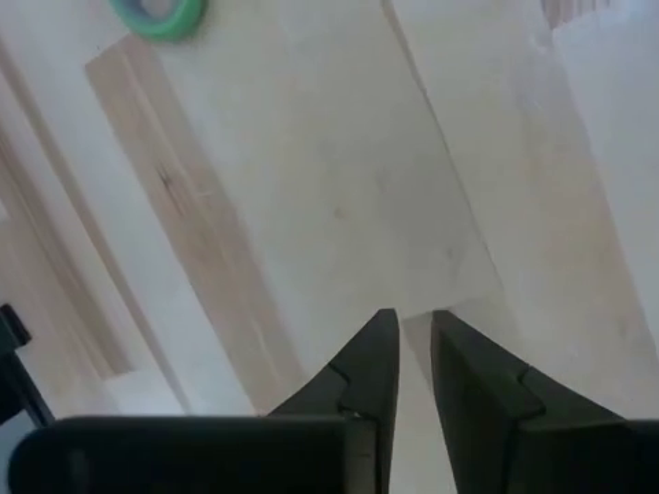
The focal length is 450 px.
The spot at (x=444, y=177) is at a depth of 16.3 centimetres.
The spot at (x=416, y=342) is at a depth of 18.5 centimetres.
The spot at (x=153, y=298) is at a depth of 22.9 centimetres.
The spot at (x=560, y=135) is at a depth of 14.5 centimetres.
